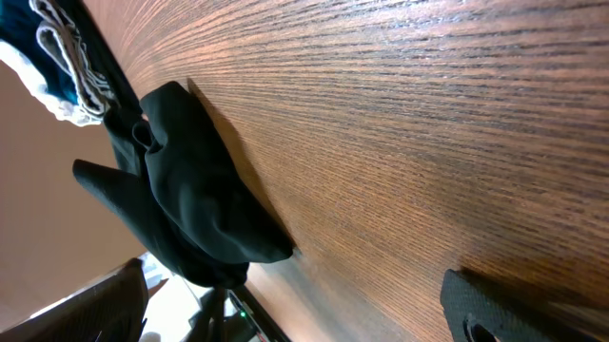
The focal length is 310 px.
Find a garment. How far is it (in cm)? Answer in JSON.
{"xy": [181, 199], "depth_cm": 20.8}
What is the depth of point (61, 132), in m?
0.840
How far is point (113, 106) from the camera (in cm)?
52.4
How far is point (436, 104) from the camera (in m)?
0.071
